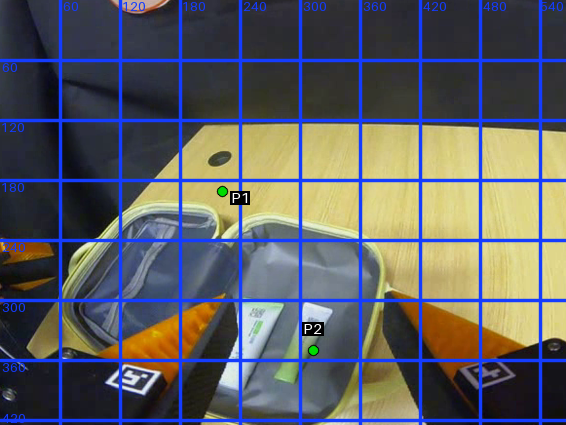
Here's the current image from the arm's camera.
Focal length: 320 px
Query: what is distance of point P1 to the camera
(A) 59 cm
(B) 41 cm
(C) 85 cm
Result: (A)
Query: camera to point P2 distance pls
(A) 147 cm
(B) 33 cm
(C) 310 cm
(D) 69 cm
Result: (B)
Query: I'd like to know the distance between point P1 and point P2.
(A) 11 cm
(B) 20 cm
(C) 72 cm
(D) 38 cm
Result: (D)
